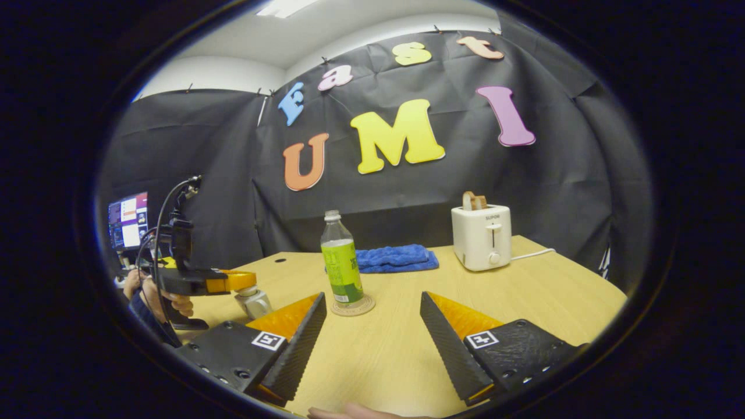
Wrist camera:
Not the length, the width: how wide is the bottle, in centimeters? Round it.
Answer:
6 cm
